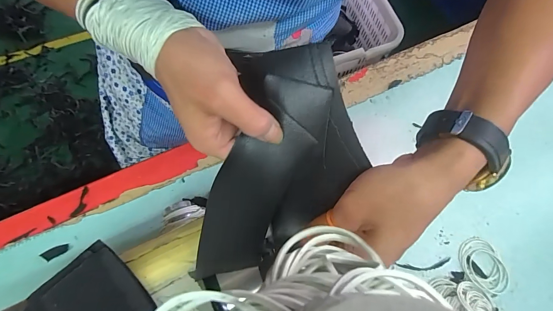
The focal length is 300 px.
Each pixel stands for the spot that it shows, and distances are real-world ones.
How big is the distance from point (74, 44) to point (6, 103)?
390 mm

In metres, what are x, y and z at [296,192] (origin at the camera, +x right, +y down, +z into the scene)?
(0.017, 0.031, 0.252)

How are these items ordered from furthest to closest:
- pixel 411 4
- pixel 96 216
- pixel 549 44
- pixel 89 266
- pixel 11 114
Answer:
pixel 411 4
pixel 11 114
pixel 96 216
pixel 89 266
pixel 549 44

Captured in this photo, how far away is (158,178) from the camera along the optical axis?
436 millimetres

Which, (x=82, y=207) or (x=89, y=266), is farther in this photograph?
(x=82, y=207)

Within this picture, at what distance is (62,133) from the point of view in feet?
4.176

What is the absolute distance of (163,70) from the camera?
20.6cm

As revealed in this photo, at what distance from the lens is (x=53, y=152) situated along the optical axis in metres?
1.236

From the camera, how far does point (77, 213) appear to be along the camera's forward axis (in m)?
0.412

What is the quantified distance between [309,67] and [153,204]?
1.020 feet

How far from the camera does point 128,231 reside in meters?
0.409

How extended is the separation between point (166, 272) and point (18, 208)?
1256mm

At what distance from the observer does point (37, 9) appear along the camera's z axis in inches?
59.36

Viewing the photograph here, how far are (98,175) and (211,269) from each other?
1.199 metres

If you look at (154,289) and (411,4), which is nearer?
(154,289)

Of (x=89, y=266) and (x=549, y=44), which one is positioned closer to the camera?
(x=549, y=44)

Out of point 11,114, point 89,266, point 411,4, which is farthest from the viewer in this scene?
point 411,4

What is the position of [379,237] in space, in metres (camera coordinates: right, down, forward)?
(0.072, 0.058, 0.212)

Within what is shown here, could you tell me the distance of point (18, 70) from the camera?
1.393 meters

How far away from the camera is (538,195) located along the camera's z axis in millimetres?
446

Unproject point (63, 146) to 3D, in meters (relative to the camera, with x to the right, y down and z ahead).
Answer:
(-0.879, -0.039, 1.255)

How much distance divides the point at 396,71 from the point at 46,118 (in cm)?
141.9

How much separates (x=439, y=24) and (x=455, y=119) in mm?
1516
